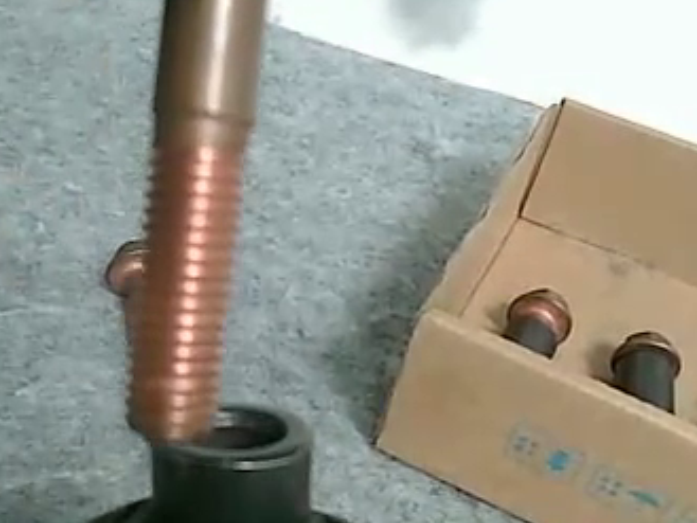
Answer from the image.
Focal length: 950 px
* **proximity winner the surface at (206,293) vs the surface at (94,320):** the surface at (206,293)
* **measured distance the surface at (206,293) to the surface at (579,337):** 246 millimetres
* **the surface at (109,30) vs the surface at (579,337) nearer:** the surface at (579,337)
